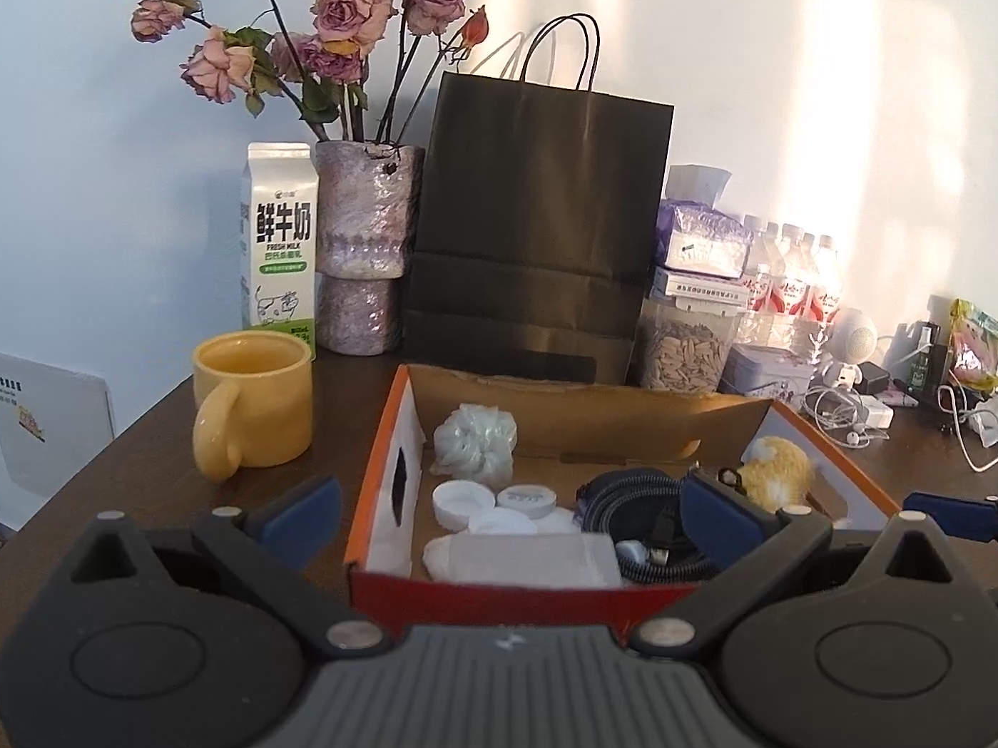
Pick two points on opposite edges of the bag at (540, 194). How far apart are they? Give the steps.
Real size: about 25.1 cm
Endpoints: (423, 176), (656, 212)
Size in pixels = sqrt((656 - 423)^2 + (212 - 176)^2) = 236 px
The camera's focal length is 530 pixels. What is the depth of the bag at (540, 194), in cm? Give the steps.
Depth = focal length * real size / size in pixels = 530 * 25.1 / 236 = 56.4 cm
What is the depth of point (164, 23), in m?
0.402
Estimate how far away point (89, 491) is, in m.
0.280
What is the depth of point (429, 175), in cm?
53.7
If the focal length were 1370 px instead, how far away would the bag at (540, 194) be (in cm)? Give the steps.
Depth = focal length * real size / size in pixels = 1370 * 25.1 / 236 = 145.7 cm
